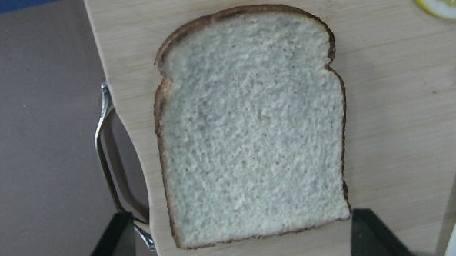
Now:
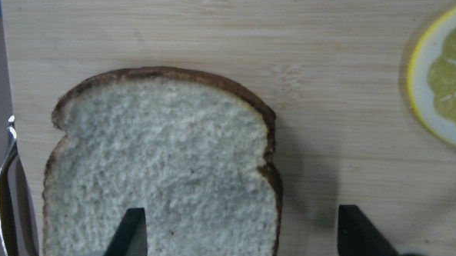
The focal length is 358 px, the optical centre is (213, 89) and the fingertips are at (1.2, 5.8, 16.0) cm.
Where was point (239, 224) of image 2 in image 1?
[315, 112]
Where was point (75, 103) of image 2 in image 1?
[176, 51]
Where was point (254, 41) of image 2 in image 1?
out of view
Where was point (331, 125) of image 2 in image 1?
[362, 25]
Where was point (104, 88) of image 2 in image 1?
[198, 33]
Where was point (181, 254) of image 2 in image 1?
[274, 149]
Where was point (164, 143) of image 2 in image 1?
[252, 65]
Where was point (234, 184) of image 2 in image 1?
[308, 83]
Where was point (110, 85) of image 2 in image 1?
[202, 30]
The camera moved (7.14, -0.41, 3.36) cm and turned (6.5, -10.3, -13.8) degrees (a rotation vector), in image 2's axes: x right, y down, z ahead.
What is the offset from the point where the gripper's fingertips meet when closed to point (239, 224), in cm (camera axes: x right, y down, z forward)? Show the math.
In image 1: (315, 112)
Lens distortion: small
With the camera's turn undone = (315, 112) rotated by (-6.5, 10.3, 13.8) degrees = (377, 190)
Shift in x = 377 - 239 = 138 px
Pixels from centre = 377 - 213 = 164 px
Depth = (focal length * move right - pixels from centre * move ahead) / shift = (358 * 7.14 - 164 * 3.36) / 138 = (2556.12 - 551.04) / 138 = 2005.08 / 138 = 14.5 cm
Right of the camera = (x - centre x) * depth / focal length = (239 - 213) * 14.5 / 358 = 1.1 cm
Down from the camera = (y - centre y) * depth / focal length = (224 - 89) * 14.5 / 358 = 5.5 cm
Offset = (right, down, depth) - fingertips = (1.1, 5.5, 14.5) - (1.2, 5.8, 16.0) = (-0.1, -0.3, -1.5) cm
Would closing now pinch that exact spot? yes
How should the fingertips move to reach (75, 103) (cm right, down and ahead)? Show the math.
In image 1: (176, 51)
Lens distortion: small
With the camera's turn undone = (176, 51) rotated by (-6.5, 10.3, 13.8) degrees = (245, 92)
Shift in x = 245 - 75 = 170 px
Pixels from centre = 245 - 213 = 32 px
Depth = (focal length * move right - pixels from centre * move ahead) / shift = (358 * 7.14 - 32 * 3.36) / 170 = (2556.12 - 107.52) / 170 = 2448.6 / 170 = 14.4 cm
Right of the camera = (x - centre x) * depth / focal length = (75 - 213) * 14.4 / 358 = -5.6 cm
Down from the camera = (y - centre y) * depth / focal length = (103 - 89) * 14.4 / 358 = 0.6 cm
Offset = (right, down, depth) - fingertips = (-5.6, 0.6, 14.4) - (1.2, 5.8, 16.0) = (-6.8, -5.2, -1.6) cm
Would closing now pinch that exact spot? no
